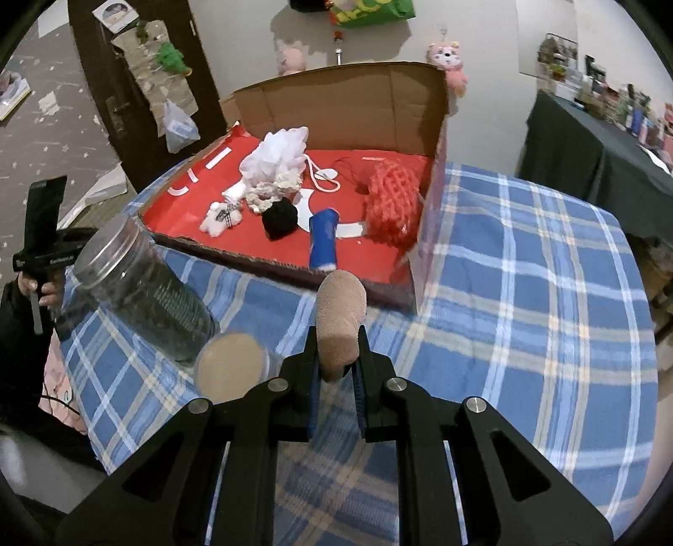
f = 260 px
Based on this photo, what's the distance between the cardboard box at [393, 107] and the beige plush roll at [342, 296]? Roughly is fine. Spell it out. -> Twelve inches
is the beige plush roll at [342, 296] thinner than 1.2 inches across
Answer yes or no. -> Yes
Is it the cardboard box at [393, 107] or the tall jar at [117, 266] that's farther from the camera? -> The cardboard box
